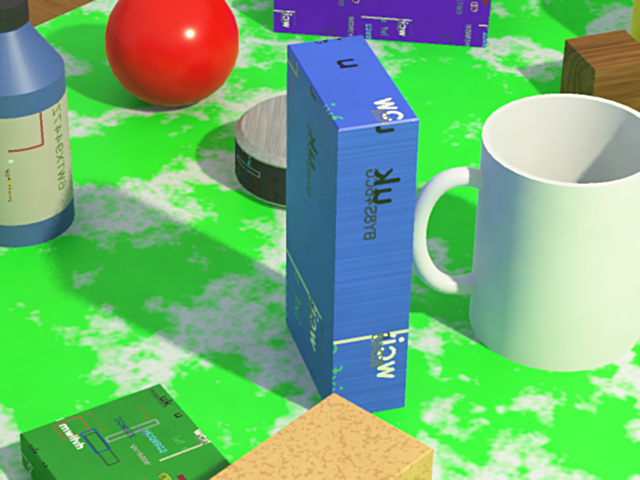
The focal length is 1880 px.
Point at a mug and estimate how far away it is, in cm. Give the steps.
Pixel: (549, 232)
Edge pixels: (525, 98), (525, 365)
Size in the image = 365 − 98 = 267 px
Physical size ≈ 13.8 cm
Depth = focal length × physical size / size in the image = 1880 × 13.8 / 267 = 97.2 cm
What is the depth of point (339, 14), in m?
1.25
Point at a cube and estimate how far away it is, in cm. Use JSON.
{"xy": [603, 67], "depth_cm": 114.6}
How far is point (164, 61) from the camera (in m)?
1.13
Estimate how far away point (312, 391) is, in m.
0.95
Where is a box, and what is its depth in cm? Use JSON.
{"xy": [349, 220], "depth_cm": 86.3}
